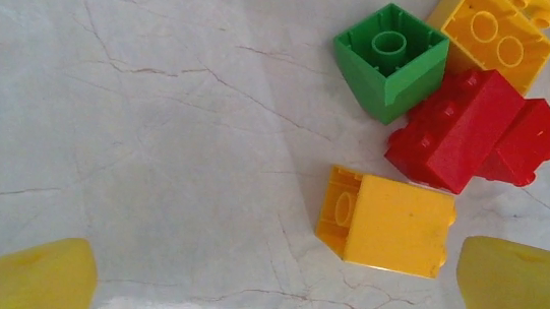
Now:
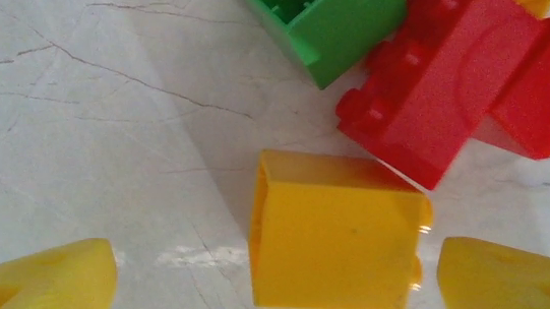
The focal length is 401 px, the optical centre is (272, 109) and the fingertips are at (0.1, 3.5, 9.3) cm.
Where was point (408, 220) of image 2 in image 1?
[443, 213]
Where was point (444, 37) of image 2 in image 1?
[470, 100]
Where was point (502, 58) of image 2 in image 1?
[503, 117]
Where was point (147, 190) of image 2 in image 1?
[251, 183]
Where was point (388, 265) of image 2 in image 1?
[430, 242]
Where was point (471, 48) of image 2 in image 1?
[485, 108]
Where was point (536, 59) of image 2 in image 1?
[521, 121]
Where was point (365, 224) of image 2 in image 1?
[418, 211]
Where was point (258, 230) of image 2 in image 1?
[330, 218]
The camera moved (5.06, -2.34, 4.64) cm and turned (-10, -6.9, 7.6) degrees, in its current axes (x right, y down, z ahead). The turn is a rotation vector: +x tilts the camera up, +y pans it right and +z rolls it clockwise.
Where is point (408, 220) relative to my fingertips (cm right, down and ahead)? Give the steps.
In image 1: (443, 213)
Lens distortion: small
Without the rotation = (443, 213) rotated by (10, 6.9, -7.6) degrees = (506, 118)
Shift in y = 118 - 220 = -102 px
Pixels from centre = 118 - 109 = 9 px
Depth = (focal length · move down - pixels from centre · move ahead) / shift = (401 · (-2.34) - 9 · 4.64) / (-102) = (-938.34 - 41.76) / (-102) = -980.1 / (-102) = 9.6 cm
Right of the camera = (x - centre x) · depth / focal length = (408 - 272) · 9.6 / 401 = 3.3 cm
Down from the camera = (y - centre y) · depth / focal length = (220 - 109) · 9.6 / 401 = 2.7 cm
Offset = (right, down, depth) - fingertips = (3.3, 2.7, 9.6) - (0.1, 3.5, 9.3) = (3.2, -0.8, 0.3) cm
Between the fingers? maybe
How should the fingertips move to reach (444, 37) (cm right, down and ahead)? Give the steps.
In image 1: (470, 100)
Lens distortion: small
Without the rotation = (470, 100) rotated by (10, 6.9, -7.6) degrees = (532, -7)
Shift in x = 532 - 444 = 88 px
Pixels from centre = 532 - 272 = 260 px
Depth = (focal length · move right - pixels from centre · move ahead) / shift = (401 · 5.06 - 260 · 4.64) / 88 = (2029.06 - 1206.4) / 88 = 822.66 / 88 = 9.3 cm
Right of the camera = (x - centre x) · depth / focal length = (444 - 272) · 9.3 / 401 = 4.0 cm
Down from the camera = (y - centre y) · depth / focal length = (37 - 109) · 9.3 / 401 = -1.7 cm
Offset = (right, down, depth) - fingertips = (4.0, -1.7, 9.3) - (0.1, 3.5, 9.3) = (3.9, -5.2, 0.0) cm
Between the fingers? no
